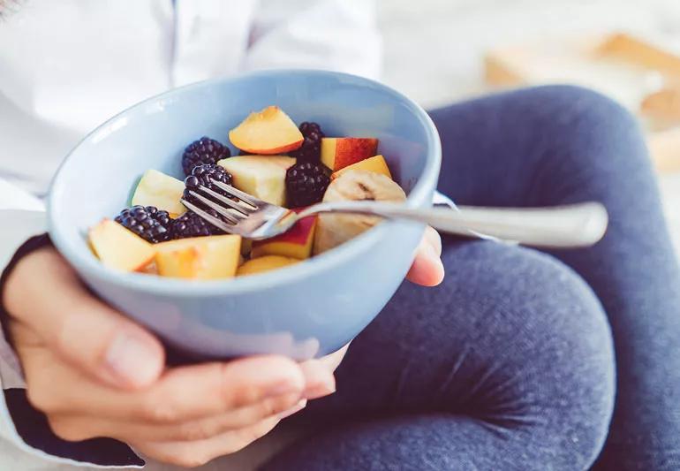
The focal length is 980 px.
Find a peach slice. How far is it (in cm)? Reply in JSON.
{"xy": [200, 257], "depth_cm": 38.8}
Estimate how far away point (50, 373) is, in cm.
41.9
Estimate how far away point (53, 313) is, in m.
0.396
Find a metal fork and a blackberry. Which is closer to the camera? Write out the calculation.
Metal fork: pixel (440, 219), depth ≈ 37.9 cm
Blackberry: pixel (146, 223), depth ≈ 42.0 cm
Comparison: 37.9 < 42.0
Closer to the camera: metal fork
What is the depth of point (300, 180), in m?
0.447
